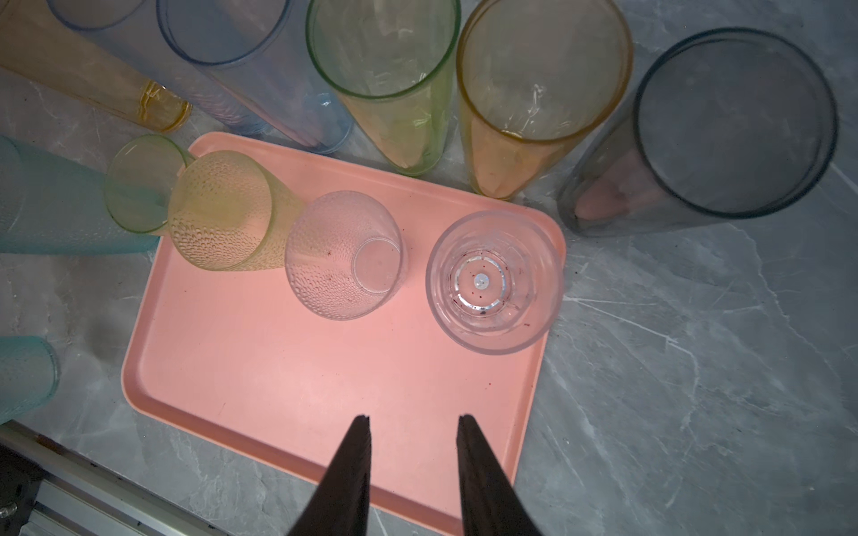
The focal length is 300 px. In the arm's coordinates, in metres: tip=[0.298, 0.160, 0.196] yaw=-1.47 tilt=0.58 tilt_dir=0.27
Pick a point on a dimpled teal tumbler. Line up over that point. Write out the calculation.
Dimpled teal tumbler: pixel (69, 196)
Spot straight below the gripper: (444, 344)
Gap right in the picture ≈ -0.284 m
Gap up in the picture ≈ 0.110 m
Picture right, in the arm's axes = (cos(yaw), sin(yaw)) = (cos(-1.47), sin(-1.47)) = (0.101, -0.995)
Picture up, in the arm's axes = (-sin(yaw), cos(yaw)) = (0.995, 0.101)
Move = gap right * picture right + gap up * picture up = -0.284 * (0.101, -0.995) + 0.110 * (0.995, 0.101) = (0.081, 0.294) m
Goal = tip + move = (0.298, 0.160) + (0.081, 0.294) = (0.379, 0.454) m
Length of the move = sqrt(0.081^2 + 0.294^2) = 0.305 m
Already lined up (within 0.02 m)? 0.305 >= 0.02, so no
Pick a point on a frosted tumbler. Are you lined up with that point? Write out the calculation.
Frosted tumbler: pixel (403, 94)
Spot straight below the gripper: (444, 344)
Gap right in the picture ≈ -0.015 m
Gap up in the picture ≈ 0.134 m
Picture right, in the arm's axes = (cos(yaw), sin(yaw)) = (cos(-1.47), sin(-1.47)) = (0.101, -0.995)
Picture up, in the arm's axes = (-sin(yaw), cos(yaw)) = (0.995, 0.101)
Move = gap right * picture right + gap up * picture up = -0.015 * (0.101, -0.995) + 0.134 * (0.995, 0.101) = (0.132, 0.028) m
Goal = tip + move = (0.298, 0.160) + (0.132, 0.028) = (0.430, 0.188) m
Length of the move = sqrt(0.132^2 + 0.028^2) = 0.135 m
Lined up (within 0.02 m)? 0.135 >= 0.02, so no
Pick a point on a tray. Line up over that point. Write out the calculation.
Tray: pixel (257, 374)
Spot straight below the gripper: (444, 344)
Gap right in the picture ≈ -0.181 m
Gap up in the picture ≈ -0.031 m
Picture right, in the arm's axes = (cos(yaw), sin(yaw)) = (cos(-1.47), sin(-1.47)) = (0.101, -0.995)
Picture up, in the arm's axes = (-sin(yaw), cos(yaw)) = (0.995, 0.101)
Move = gap right * picture right + gap up * picture up = -0.181 * (0.101, -0.995) + (-0.031) * (0.995, 0.101) = (-0.049, 0.177) m
Goal = tip + move = (0.298, 0.160) + (-0.049, 0.177) = (0.249, 0.337) m
Length of the move = sqrt((-0.049)^2 + 0.177^2) = 0.184 m
Already lined up (within 0.02 m)? 0.184 >= 0.02, so no
